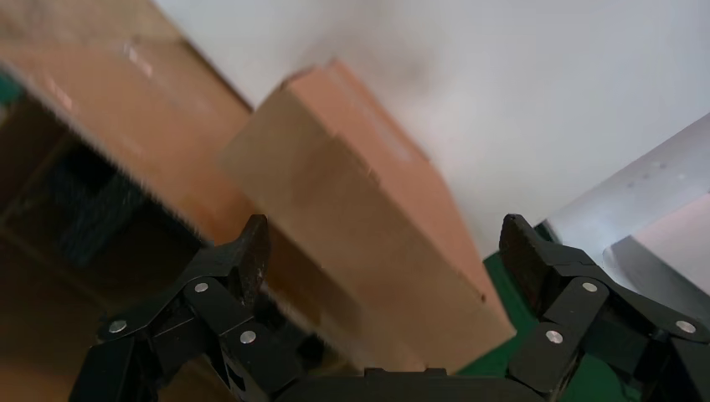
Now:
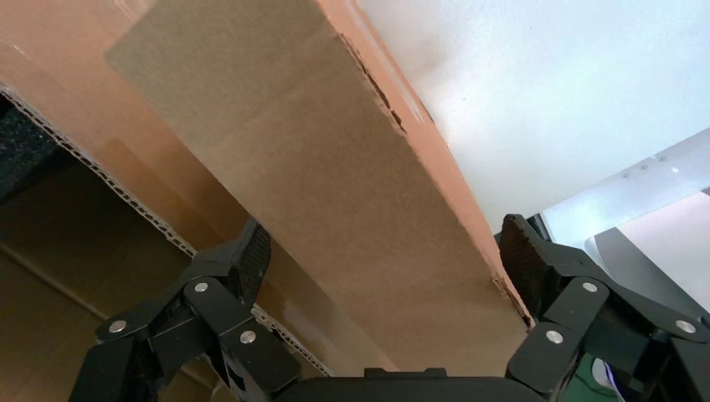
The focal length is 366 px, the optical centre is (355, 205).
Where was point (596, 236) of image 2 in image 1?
[613, 246]
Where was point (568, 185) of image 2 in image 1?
[550, 201]
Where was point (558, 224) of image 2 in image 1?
[570, 234]
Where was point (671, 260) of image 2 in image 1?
[689, 263]
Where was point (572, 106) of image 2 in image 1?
[538, 136]
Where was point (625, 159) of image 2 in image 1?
[596, 174]
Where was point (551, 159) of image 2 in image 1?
[530, 181]
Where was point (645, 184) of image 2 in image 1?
[652, 191]
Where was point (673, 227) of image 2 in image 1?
[687, 230]
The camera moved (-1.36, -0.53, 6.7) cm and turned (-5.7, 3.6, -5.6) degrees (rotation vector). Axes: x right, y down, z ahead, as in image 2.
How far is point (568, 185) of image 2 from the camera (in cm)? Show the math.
Match in image 1: (550, 201)
Lens distortion: small
With the camera's turn undone = (550, 201) rotated by (5.7, -3.6, 5.6) degrees = (523, 183)
Shift in x = 523 - 568 = -45 px
Pixels from centre = 523 - 355 = 168 px
Depth = (focal length * move right - pixels from centre * move ahead) / shift = (366 * (-1.36) - 168 * 6.7) / (-45) = (-497.76 - 1125.6) / (-45) = -1623.36 / (-45) = 36.1 cm
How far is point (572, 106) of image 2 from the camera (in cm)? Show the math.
Match in image 1: (538, 136)
Lens distortion: small
With the camera's turn undone = (538, 136) rotated by (5.7, -3.6, 5.6) degrees = (521, 117)
Shift in x = 521 - 572 = -51 px
Pixels from centre = 521 - 355 = 166 px
Depth = (focal length * move right - pixels from centre * move ahead) / shift = (366 * (-1.36) - 166 * 6.7) / (-51) = (-497.76 - 1112.2) / (-51) = -1609.96 / (-51) = 31.6 cm
